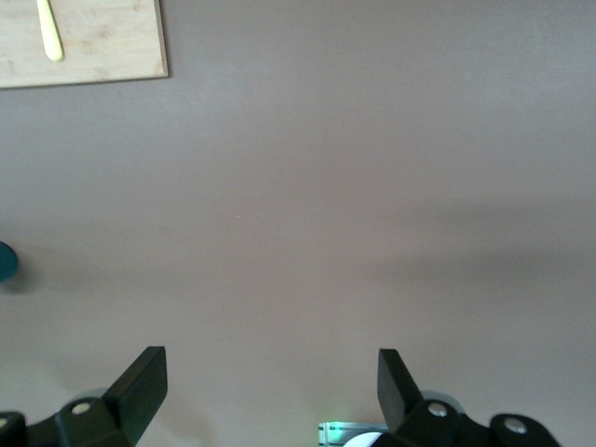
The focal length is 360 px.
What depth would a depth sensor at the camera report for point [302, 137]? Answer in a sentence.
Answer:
The range from the camera to point [302, 137] is 552 millimetres.
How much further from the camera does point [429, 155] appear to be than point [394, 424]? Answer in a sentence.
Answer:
From the camera, point [429, 155] is more distant than point [394, 424] by 421 millimetres.
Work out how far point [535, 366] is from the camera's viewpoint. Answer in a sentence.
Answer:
In camera coordinates, point [535, 366] has a depth of 626 millimetres.
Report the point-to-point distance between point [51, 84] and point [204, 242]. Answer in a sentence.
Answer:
In the real scene, point [51, 84] and point [204, 242] are separated by 338 millimetres, point to point.
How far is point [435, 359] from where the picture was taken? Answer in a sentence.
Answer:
The camera sees point [435, 359] at a depth of 637 millimetres.
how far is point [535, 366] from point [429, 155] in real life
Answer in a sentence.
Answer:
The distance from point [429, 155] to point [535, 366] is 421 millimetres.
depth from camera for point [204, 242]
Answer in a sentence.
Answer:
From where the picture was taken, point [204, 242] is about 610 millimetres away.
